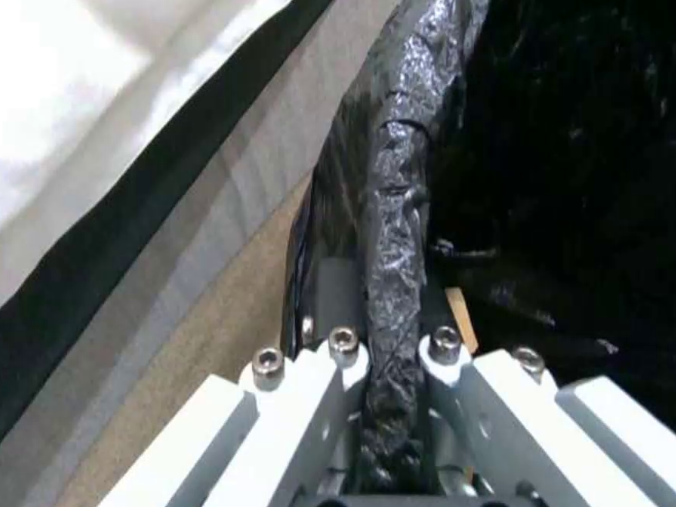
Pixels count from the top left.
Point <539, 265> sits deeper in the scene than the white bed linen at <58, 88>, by 2.9 inches.
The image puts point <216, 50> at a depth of 10.2 inches.
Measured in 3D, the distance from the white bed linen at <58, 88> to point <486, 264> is 9.4 inches.
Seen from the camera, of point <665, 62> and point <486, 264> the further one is point <486, 264>.
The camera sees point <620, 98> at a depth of 7.1 inches.
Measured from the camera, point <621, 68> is 6.8 inches away.
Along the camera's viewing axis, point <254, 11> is 10.8 inches out.
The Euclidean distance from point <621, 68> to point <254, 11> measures 9.0 inches.
